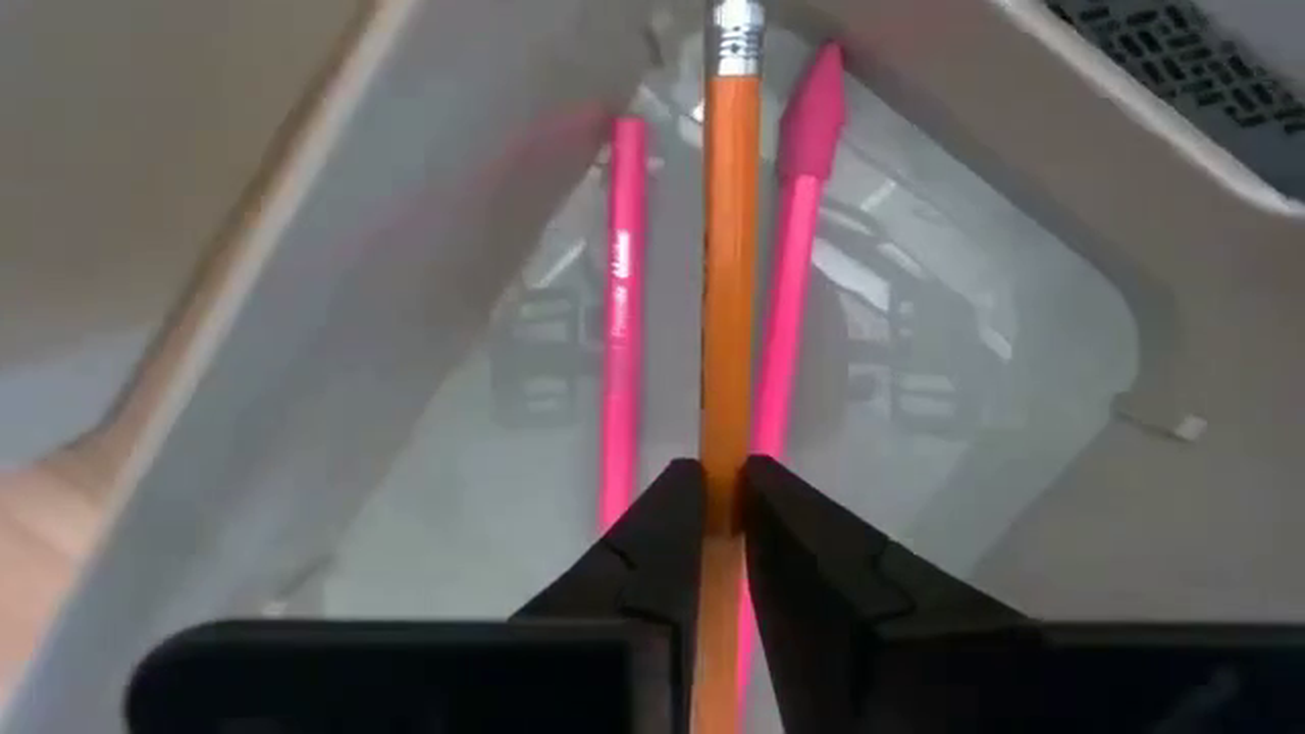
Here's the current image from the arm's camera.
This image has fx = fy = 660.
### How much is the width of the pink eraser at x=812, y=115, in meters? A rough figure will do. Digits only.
0.01

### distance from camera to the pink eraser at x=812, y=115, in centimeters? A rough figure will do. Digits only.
12

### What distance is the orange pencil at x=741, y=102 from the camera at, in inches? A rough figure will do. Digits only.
3

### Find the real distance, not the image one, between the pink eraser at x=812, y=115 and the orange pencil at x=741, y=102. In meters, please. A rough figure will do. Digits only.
0.05

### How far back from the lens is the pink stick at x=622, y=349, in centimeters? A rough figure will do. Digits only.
14

